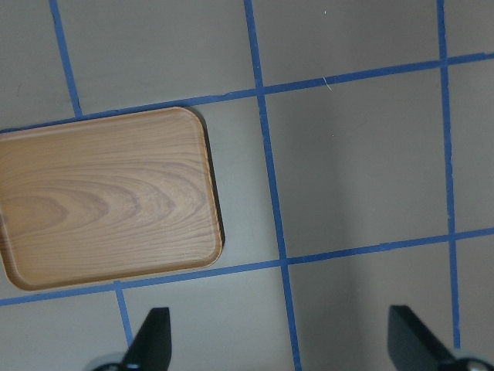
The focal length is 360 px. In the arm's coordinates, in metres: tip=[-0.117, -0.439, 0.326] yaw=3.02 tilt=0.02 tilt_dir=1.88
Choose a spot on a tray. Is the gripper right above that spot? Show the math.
Tray: at (106, 199)
Going straight down, the gripper lands at: (257, 195)
Offset right in the picture ≈ -0.208 m
Offset up in the picture ≈ 0.000 m
Picture right, in the arm's axes = (cos(yaw), sin(yaw)) = (cos(3.02), sin(3.02)) = (-0.993, 0.121)
Picture up, in the arm's axes = (-sin(yaw), cos(yaw)) = (-0.121, -0.993)
Move = offset right × picture right + offset up × picture up = -0.208 × (-0.993, 0.121) + 0.000 × (-0.121, -0.993) = (0.207, -0.025) m
New position = tip + move = (-0.117, -0.439) + (0.207, -0.025) = (0.090, -0.464) m
Length of the move = √(0.207² + (-0.025)²) = 0.209 m
Lined up (within 0.02 m)? 0.209 ≥ 0.02, so no
